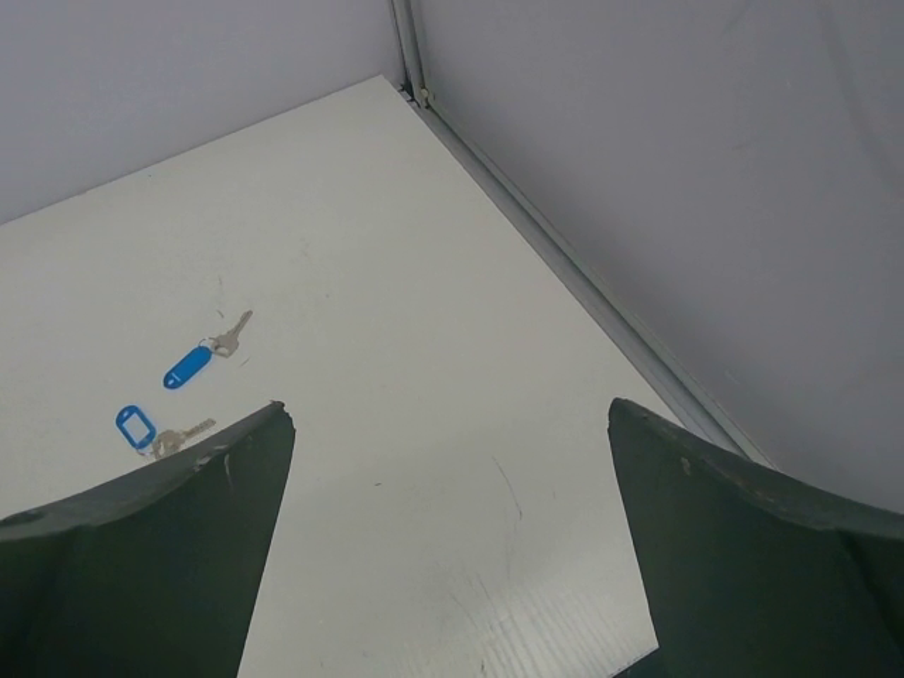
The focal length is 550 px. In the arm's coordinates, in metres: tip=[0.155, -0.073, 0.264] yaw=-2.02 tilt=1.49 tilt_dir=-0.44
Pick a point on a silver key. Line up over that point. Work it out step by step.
Silver key: at (223, 346)
Going straight down, the gripper lands at: (496, 594)
Gap right in the picture ≈ -0.238 m
Gap up in the picture ≈ 0.215 m
Picture right, in the arm's axes = (cos(yaw), sin(yaw)) = (cos(-2.02), sin(-2.02)) = (-0.434, -0.901)
Picture up, in the arm's axes = (-sin(yaw), cos(yaw)) = (0.901, -0.434)
Move = gap right × picture right + gap up × picture up = -0.238 × (-0.434, -0.901) + 0.215 × (0.901, -0.434) = (0.297, 0.121) m
Target = tip + move = (0.155, -0.073) + (0.297, 0.121) = (0.452, 0.048) m
Distance to move = √(0.297² + 0.121²) = 0.321 m
Lined up before moving (within 0.02 m)? 0.321 ≥ 0.02, so no
